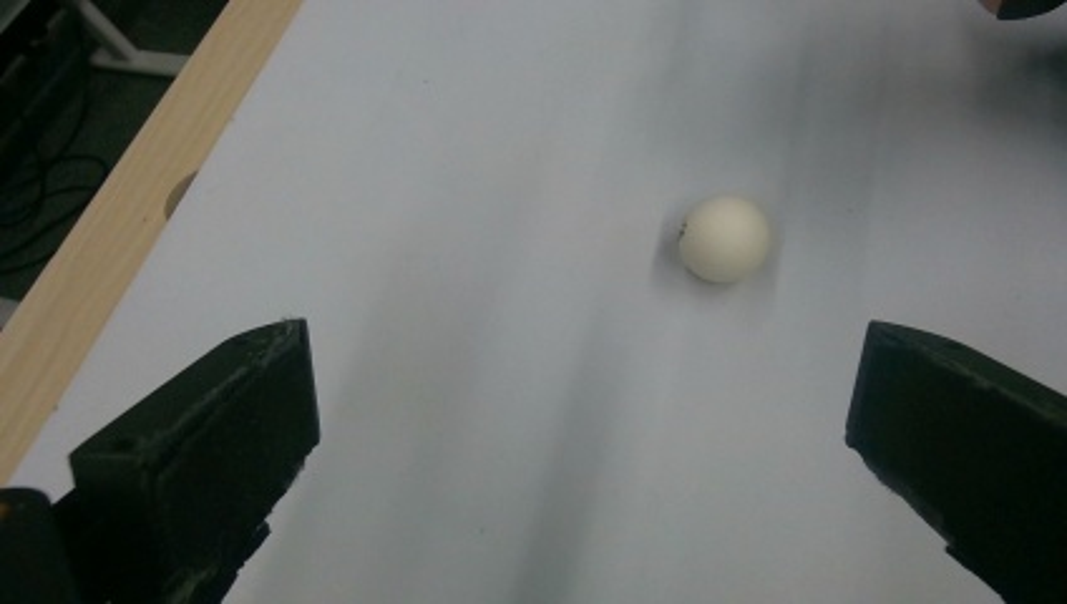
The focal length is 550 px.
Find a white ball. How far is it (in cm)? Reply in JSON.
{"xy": [723, 240], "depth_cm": 23.5}
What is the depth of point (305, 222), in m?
0.319
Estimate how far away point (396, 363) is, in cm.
27.3
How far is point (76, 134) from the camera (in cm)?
145.9
